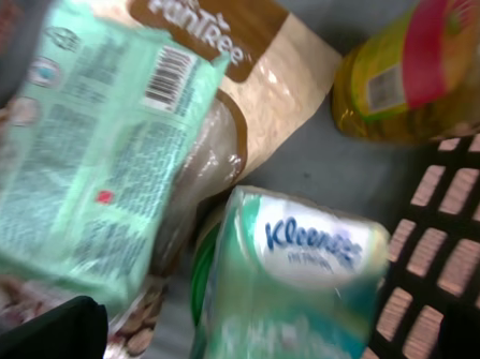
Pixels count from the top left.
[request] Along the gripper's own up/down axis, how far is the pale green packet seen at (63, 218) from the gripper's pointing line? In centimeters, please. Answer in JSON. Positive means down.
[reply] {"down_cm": -0.1}
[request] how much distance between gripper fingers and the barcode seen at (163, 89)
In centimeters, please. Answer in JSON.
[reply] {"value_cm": 10.8}
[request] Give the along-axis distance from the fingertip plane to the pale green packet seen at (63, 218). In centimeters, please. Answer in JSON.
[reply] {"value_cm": 5.2}
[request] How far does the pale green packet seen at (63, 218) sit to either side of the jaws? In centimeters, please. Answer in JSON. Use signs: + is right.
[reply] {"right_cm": -8.2}
